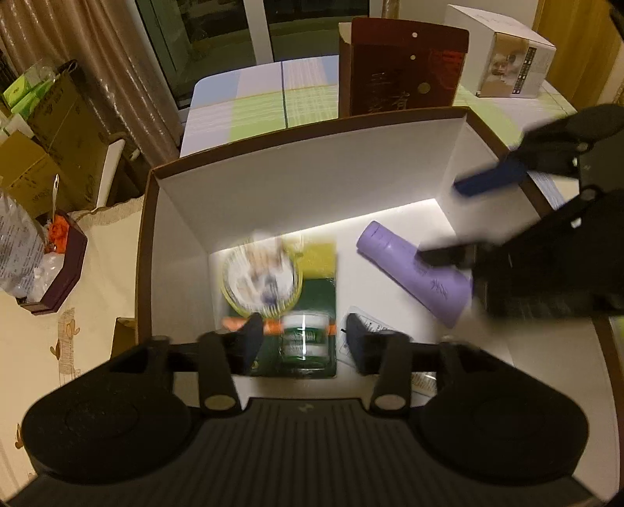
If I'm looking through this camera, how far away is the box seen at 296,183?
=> 21.3 centimeters
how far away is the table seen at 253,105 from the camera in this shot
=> 38.2 centimeters
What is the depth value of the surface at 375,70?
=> 19.8 centimeters
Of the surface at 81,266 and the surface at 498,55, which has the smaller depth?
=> The surface at 498,55
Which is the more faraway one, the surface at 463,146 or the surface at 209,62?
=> The surface at 209,62
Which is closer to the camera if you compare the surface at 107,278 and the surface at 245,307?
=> The surface at 245,307
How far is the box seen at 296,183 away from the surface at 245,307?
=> 10.9 centimeters
